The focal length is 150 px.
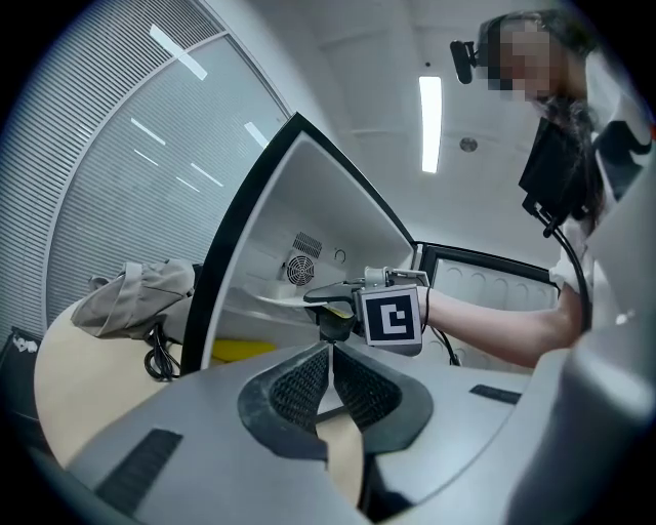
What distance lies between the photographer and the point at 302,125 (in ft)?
0.52

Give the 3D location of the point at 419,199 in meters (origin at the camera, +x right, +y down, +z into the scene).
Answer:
(1.731, -1.235, 2.607)

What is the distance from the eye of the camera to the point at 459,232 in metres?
2.09

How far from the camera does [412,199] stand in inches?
105.88

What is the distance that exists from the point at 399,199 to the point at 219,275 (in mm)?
3362

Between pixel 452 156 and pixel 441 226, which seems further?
pixel 441 226

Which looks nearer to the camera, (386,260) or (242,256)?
(242,256)

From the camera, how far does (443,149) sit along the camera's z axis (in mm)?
1625

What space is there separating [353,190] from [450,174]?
293.8 centimetres

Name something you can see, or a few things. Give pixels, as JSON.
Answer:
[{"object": "plate", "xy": [282, 303]}]

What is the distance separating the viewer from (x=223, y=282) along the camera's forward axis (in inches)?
5.14

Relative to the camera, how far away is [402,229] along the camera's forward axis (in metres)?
0.33

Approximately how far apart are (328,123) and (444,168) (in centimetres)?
190.5

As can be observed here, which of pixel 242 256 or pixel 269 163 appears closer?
pixel 269 163

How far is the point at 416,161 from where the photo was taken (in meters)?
2.02

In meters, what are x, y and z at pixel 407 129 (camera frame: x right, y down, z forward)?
(1.055, -1.820, 1.577)

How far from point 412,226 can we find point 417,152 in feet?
4.07

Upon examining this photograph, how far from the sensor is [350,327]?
18.8cm
